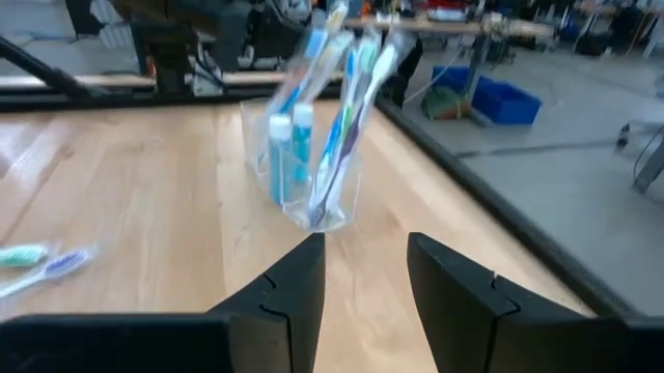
**Is it untrue that the purple-handled brush near column 67, row 263 is not left of the white cap near column 280, row 120?
(A) yes (B) no**
(A)

**After mirroring the image top-to-bottom, which would appear higher, the purple-handled brush near column 67, row 263 or the white cap near column 280, row 120?
(A) the purple-handled brush (B) the white cap**
(A)

**If a tag for the gripper must sit beside it facing the white cap near column 280, row 120, should it go on the gripper's left or right side?
(A) right (B) left**
(B)

**To place a caption next to the purple-handled brush near column 67, row 263 outside the gap between the purple-handled brush near column 67, row 263 and the gripper, should it sit to the left or right of the purple-handled brush near column 67, row 263?
(A) right (B) left**
(B)

